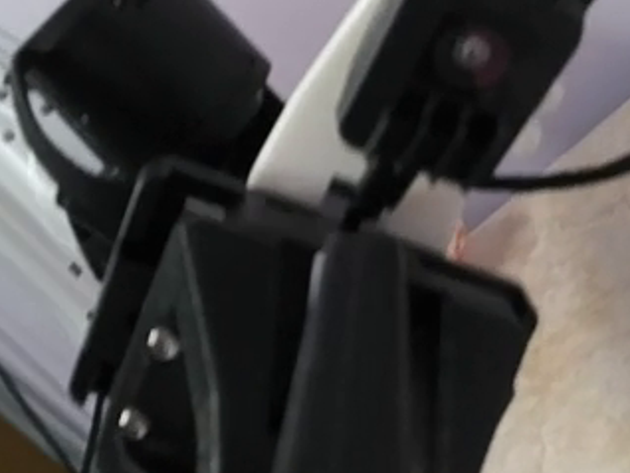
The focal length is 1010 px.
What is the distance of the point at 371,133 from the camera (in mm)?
206

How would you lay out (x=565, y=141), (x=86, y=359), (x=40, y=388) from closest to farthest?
(x=86, y=359)
(x=565, y=141)
(x=40, y=388)

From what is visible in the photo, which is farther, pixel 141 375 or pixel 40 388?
pixel 40 388

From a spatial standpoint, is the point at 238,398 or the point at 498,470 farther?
the point at 498,470

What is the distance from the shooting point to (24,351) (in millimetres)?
861

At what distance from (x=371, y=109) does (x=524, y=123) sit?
0.031m

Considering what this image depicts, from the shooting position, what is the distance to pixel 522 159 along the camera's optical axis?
76.2cm

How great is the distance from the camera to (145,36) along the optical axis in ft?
0.896

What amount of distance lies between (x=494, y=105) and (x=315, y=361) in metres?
0.105

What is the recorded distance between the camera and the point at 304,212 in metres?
0.230

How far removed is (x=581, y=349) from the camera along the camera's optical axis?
0.520m

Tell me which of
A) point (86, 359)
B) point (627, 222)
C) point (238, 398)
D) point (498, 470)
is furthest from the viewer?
point (627, 222)

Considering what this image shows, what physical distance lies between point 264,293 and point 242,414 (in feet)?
0.096

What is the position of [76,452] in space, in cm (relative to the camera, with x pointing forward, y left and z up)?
(89.5, 21.7, -19.6)

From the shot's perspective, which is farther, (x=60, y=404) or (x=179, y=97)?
(x=60, y=404)

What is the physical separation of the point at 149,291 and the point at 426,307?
0.065 metres

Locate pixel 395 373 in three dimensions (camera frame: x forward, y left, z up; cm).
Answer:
(10.5, -0.8, -1.4)

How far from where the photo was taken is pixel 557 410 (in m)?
0.497

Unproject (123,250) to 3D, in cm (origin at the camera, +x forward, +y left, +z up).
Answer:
(22.7, 4.3, -0.3)

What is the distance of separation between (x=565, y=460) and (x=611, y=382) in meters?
0.045

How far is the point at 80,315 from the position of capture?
1.755 ft

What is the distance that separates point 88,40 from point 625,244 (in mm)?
382

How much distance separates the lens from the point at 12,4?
74.3cm
